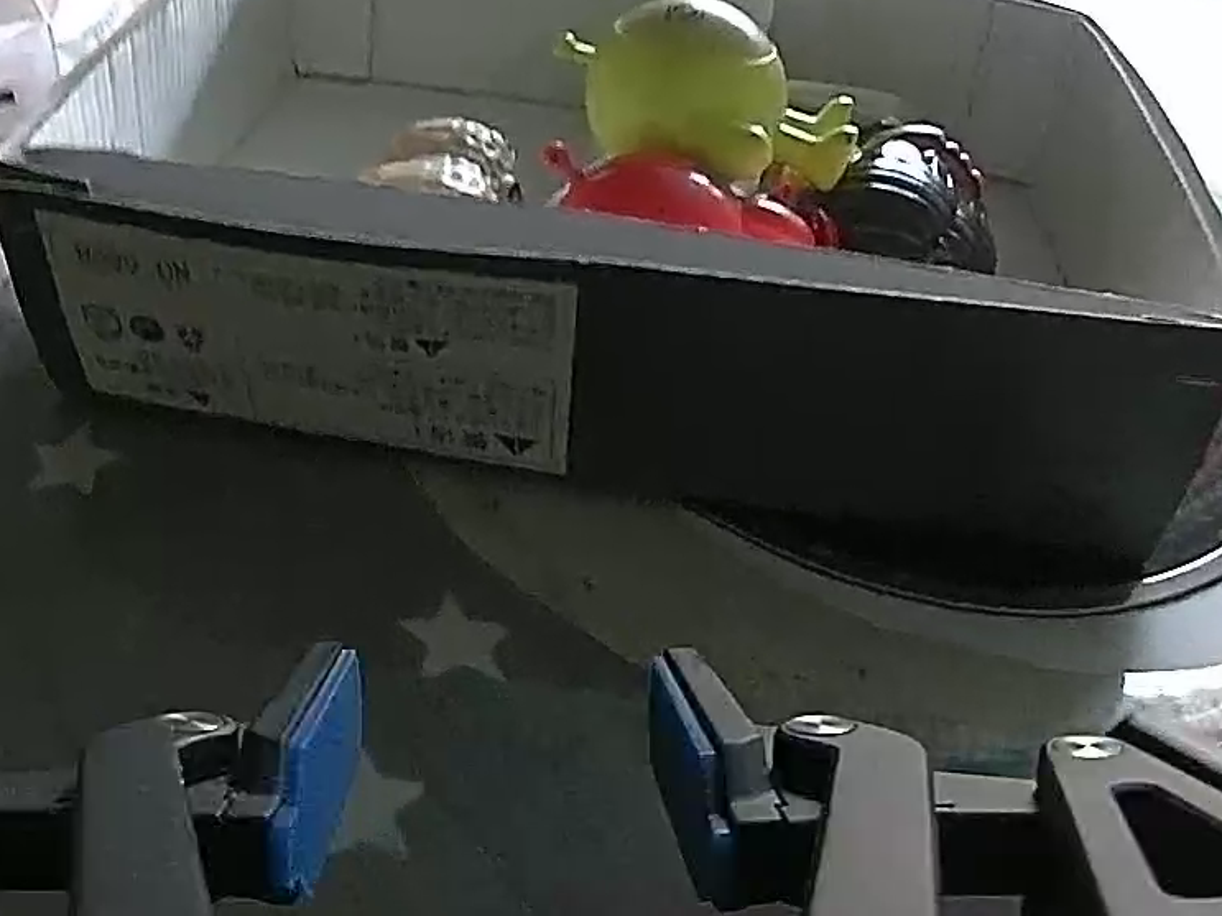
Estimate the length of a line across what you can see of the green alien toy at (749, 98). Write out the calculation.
Physical size ≈ 7.5 cm
Edges: (566, 54), (852, 124)
Size in pixels = sqrt((852 - 566)^2 + (124 - 54)^2) = 294 px
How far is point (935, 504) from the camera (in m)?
0.26
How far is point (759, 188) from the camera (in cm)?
27.4
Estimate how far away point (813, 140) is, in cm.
28.6
